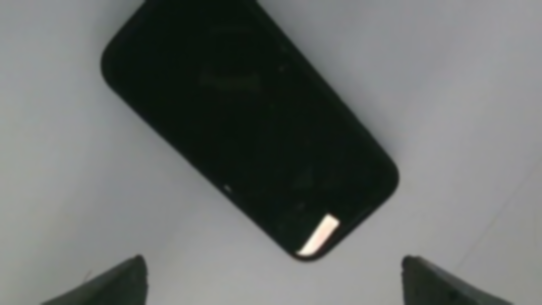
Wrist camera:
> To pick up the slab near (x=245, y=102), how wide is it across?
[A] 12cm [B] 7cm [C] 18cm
B
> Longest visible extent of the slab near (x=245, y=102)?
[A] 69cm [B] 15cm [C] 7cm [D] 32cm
B
